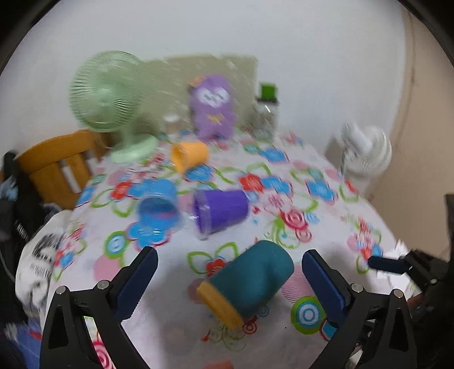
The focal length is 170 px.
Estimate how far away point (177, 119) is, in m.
0.529
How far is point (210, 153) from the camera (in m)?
0.470
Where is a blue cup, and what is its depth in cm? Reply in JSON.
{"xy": [159, 209], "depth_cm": 29.7}
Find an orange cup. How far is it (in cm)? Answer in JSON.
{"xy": [189, 155], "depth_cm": 35.9}
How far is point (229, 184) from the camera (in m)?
0.370
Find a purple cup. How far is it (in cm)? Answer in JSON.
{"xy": [220, 211], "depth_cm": 24.0}
